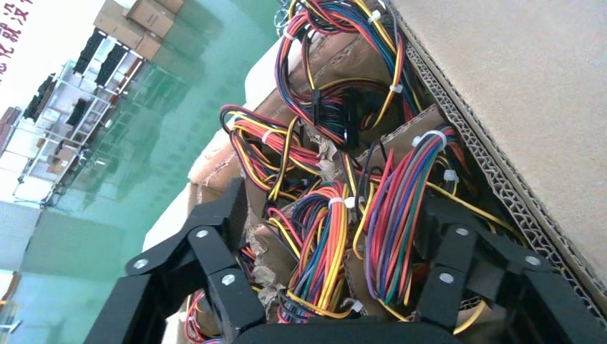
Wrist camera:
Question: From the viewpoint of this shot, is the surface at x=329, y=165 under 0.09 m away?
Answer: No.

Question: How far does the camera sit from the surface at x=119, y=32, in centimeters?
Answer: 420.2 cm.

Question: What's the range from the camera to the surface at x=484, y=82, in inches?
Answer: 5.6 in.

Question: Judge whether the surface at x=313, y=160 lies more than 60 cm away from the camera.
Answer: No.

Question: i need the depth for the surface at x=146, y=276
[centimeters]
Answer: 9.4 cm.

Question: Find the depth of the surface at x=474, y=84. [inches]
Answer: 5.7 in.

